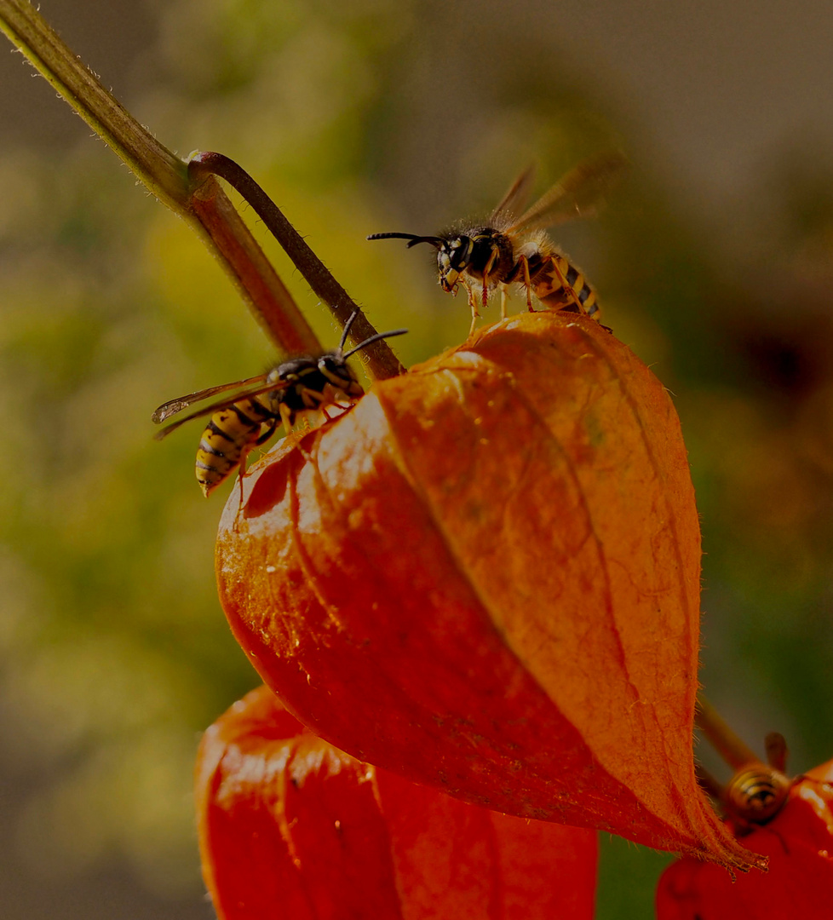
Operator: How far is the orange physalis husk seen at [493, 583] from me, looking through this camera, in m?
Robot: 0.101 m
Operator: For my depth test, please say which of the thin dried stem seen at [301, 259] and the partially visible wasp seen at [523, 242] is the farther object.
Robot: the partially visible wasp
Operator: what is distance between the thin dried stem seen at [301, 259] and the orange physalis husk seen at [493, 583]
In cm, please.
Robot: 2.8 cm
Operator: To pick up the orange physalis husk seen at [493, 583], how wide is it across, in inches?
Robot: 1.5 in
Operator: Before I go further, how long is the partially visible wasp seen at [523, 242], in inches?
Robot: 0.7 in
